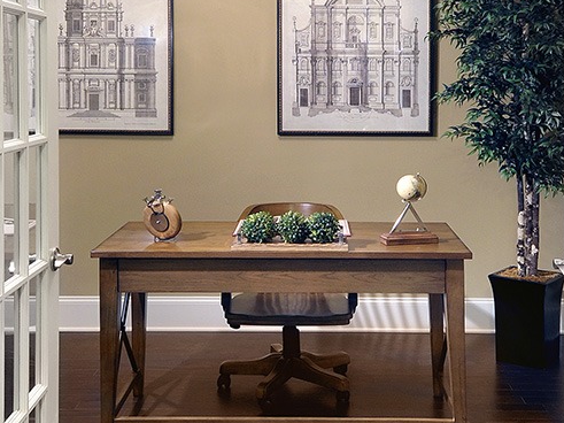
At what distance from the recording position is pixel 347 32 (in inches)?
239

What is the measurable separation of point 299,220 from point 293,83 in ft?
6.70

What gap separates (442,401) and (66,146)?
105 inches

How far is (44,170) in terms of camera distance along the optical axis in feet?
9.57

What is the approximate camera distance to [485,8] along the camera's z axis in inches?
211

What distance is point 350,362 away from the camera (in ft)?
18.1

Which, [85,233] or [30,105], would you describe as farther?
[85,233]

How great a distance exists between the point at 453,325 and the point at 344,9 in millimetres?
2571

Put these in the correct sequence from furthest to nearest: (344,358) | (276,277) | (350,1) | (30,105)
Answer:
(350,1), (344,358), (276,277), (30,105)

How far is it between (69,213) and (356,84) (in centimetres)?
181

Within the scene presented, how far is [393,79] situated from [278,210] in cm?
132

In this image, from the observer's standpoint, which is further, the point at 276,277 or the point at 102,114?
the point at 102,114

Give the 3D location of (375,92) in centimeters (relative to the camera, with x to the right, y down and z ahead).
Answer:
(53, -68, 610)

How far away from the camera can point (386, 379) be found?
5.20 meters

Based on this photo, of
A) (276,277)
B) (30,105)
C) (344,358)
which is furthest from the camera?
(344,358)

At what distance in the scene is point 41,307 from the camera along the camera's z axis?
2880 millimetres

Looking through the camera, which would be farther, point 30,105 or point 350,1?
point 350,1

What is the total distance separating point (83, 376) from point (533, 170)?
2449mm

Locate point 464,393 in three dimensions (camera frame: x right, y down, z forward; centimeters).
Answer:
(70, 70, 409)

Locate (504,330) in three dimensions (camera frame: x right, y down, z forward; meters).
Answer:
(1.14, 0.61, 5.48)

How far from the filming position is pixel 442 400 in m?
4.83

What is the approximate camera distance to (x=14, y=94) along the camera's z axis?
2.64m

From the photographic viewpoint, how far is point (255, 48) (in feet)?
20.0
